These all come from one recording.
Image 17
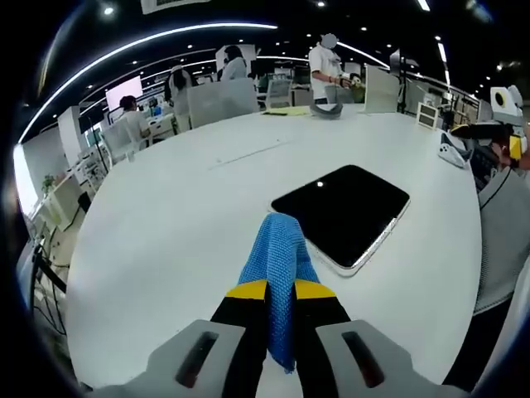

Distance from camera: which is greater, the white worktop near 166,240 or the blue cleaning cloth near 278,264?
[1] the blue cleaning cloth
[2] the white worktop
2
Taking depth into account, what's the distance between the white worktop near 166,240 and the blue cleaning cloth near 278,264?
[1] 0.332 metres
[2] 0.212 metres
2
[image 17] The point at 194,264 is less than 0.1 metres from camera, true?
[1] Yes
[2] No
2
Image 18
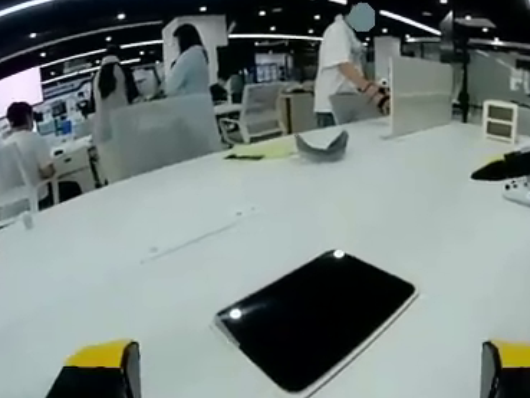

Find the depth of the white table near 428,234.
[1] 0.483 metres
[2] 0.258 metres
1
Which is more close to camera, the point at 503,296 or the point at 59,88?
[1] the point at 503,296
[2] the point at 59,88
1
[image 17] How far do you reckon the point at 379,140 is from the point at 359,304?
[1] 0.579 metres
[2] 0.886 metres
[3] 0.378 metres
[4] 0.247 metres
1
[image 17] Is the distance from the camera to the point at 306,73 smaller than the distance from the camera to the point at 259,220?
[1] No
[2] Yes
1
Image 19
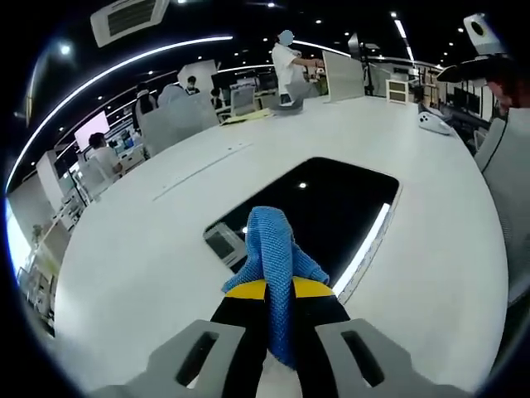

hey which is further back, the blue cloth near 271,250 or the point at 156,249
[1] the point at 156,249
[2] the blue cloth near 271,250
1
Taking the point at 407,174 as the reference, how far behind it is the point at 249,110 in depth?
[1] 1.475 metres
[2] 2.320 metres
2
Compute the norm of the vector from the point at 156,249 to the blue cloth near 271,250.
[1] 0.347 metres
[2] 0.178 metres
2
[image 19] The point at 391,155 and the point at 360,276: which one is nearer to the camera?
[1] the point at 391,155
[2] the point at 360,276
2
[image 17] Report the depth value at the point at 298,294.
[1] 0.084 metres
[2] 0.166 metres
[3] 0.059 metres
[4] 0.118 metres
1
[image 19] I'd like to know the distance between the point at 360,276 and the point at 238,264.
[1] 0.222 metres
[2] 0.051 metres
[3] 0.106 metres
3
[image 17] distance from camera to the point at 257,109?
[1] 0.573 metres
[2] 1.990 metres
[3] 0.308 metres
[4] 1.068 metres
4
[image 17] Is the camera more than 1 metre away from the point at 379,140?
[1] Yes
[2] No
2
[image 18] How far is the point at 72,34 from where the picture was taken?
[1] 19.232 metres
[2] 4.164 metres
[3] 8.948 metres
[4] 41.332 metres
2
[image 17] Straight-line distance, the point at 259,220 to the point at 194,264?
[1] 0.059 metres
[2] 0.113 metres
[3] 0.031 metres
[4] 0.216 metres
2
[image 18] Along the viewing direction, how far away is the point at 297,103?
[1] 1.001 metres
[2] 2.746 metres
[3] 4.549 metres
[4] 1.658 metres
3
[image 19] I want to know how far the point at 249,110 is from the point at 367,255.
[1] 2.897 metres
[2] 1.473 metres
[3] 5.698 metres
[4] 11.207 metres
1
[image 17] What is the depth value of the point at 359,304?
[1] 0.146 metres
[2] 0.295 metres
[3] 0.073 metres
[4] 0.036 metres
1
